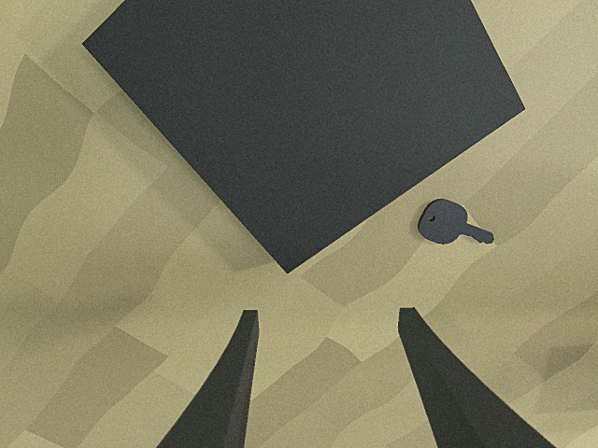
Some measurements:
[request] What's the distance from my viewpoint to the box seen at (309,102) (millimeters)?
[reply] 167 millimeters
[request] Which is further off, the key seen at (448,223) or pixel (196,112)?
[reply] the key seen at (448,223)
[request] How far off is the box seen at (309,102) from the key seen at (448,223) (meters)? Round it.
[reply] 0.11 meters
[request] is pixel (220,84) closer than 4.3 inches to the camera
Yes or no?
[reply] no
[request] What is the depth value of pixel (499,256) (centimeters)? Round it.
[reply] 22 centimeters
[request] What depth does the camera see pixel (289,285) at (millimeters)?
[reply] 227 millimeters
